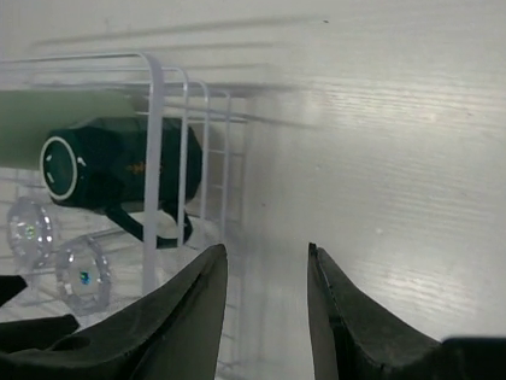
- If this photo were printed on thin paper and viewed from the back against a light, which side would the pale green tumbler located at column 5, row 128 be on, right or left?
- Right
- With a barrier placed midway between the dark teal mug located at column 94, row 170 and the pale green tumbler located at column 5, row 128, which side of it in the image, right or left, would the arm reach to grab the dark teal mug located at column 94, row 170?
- Right
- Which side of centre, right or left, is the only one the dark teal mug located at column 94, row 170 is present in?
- Left
